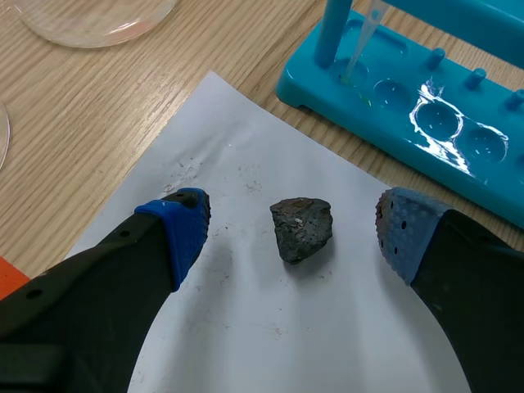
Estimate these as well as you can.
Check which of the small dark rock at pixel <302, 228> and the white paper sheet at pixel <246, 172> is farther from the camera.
The white paper sheet.
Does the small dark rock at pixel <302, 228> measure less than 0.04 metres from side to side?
Yes.
